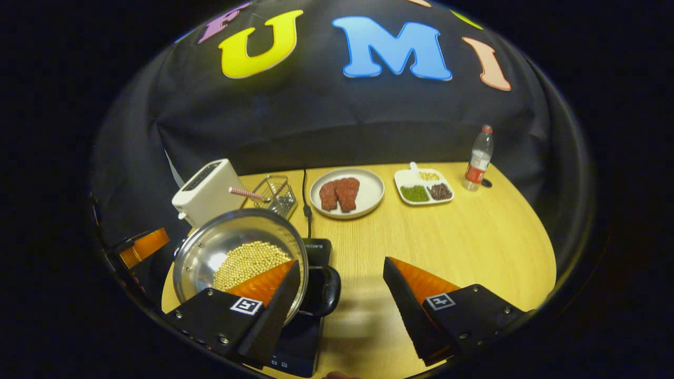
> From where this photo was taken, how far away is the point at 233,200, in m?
approximately 0.474 m
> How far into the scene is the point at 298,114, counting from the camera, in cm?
approximately 47.4 cm
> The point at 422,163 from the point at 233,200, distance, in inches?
approximately 25.7 in
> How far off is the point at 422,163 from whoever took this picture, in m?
approximately 0.556 m
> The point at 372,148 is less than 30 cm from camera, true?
no
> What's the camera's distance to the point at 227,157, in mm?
approximately 628 mm
